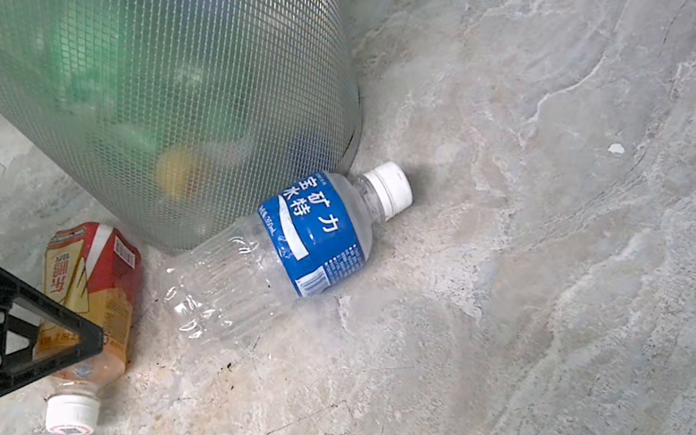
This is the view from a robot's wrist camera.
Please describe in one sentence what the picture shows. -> Two plastic bottles lie on a marbled grey floor beside a mesh waste basket, with part of a black gripper visible at the edge.
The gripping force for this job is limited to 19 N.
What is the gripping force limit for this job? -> The limit is 19 N.
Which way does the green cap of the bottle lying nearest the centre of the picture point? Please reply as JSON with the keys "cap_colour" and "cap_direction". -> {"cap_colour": "white, not green", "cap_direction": "towards the upper right"}
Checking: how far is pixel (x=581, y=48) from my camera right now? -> 41.0 cm.
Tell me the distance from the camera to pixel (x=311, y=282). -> 30.8 cm.
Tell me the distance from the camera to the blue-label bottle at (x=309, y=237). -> 29.9 cm.
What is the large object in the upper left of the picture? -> It is a mesh waste basket.
